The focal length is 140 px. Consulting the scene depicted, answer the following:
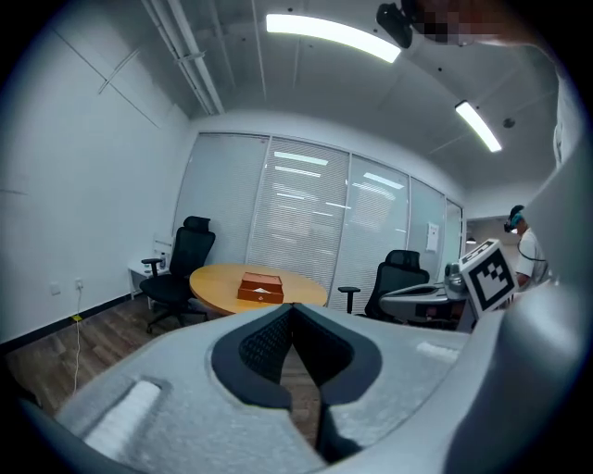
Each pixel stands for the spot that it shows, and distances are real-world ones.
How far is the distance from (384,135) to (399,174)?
0.71m

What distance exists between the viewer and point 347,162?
1733mm

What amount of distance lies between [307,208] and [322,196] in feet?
0.84

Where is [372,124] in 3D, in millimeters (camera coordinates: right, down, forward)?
(1275, -1817, 1768)

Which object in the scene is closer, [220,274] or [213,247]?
[220,274]

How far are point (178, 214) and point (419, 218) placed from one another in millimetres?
3572

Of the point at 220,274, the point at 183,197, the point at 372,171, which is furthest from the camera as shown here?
the point at 372,171

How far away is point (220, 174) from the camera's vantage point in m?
1.60

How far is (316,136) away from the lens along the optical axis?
1.70 meters

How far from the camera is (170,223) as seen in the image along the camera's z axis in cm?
150.5

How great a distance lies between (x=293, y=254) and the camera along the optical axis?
1.66 meters

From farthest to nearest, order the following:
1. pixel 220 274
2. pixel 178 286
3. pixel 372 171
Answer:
pixel 372 171 > pixel 178 286 > pixel 220 274

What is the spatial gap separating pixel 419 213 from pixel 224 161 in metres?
3.01

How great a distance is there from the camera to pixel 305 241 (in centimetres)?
167.0

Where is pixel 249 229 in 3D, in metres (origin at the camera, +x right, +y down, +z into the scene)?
(-0.546, -0.068, 1.627)

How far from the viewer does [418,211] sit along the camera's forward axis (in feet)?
5.95

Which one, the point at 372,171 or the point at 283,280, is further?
the point at 372,171

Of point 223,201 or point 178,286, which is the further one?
point 223,201

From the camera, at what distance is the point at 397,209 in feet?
5.84

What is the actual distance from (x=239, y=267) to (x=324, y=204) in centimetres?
121.5

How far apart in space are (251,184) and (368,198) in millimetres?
1542

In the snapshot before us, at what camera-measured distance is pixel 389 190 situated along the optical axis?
1.78m

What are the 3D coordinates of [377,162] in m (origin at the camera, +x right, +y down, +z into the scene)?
(1.213, -1.070, 1.755)
